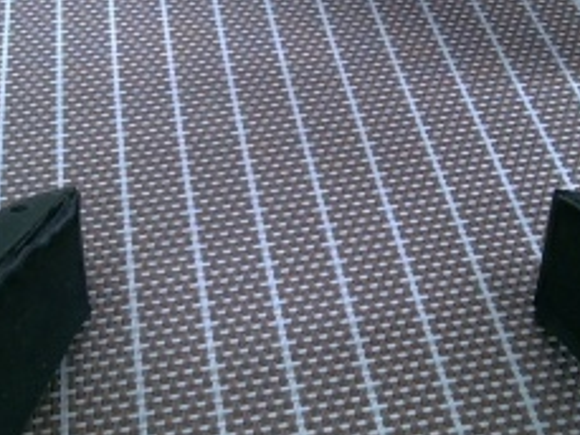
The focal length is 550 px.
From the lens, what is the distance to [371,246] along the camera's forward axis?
0.106 meters

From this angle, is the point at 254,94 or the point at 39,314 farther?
the point at 254,94

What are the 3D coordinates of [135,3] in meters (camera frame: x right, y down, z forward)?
(-0.038, -0.053, 0.131)

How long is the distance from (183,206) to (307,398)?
0.140 feet

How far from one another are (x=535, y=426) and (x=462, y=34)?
0.283 feet

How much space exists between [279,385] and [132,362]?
2.5cm

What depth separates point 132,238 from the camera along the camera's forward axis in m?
0.104

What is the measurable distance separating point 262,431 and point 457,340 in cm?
3.7

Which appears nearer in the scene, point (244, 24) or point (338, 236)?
point (338, 236)

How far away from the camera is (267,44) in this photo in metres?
0.127

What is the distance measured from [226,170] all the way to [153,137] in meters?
0.018

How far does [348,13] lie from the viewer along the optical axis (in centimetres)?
13.2

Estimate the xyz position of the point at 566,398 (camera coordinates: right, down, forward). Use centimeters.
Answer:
(4.6, 3.0, 9.5)

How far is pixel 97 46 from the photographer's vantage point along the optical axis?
0.125 meters

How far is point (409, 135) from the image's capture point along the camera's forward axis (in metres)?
0.117

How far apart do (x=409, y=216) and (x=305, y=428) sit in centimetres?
4.4

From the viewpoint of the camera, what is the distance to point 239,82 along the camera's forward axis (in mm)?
122

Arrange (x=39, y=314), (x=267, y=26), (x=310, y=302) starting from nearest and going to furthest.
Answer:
(x=39, y=314) < (x=310, y=302) < (x=267, y=26)

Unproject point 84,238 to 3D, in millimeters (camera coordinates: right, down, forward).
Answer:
(-39, 4, 104)

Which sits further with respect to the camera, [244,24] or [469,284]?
[244,24]

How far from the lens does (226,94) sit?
0.394 feet

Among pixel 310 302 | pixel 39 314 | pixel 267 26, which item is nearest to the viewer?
pixel 39 314

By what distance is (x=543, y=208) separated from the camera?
111mm
